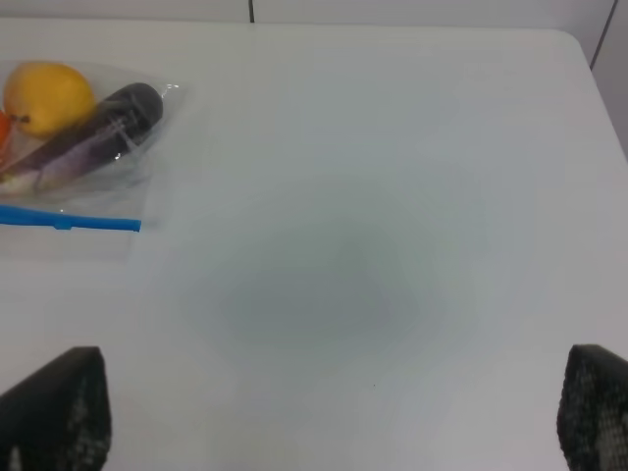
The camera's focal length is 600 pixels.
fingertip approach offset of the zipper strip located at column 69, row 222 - 30.6 centimeters
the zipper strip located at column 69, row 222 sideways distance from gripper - left: 17.0 centimeters
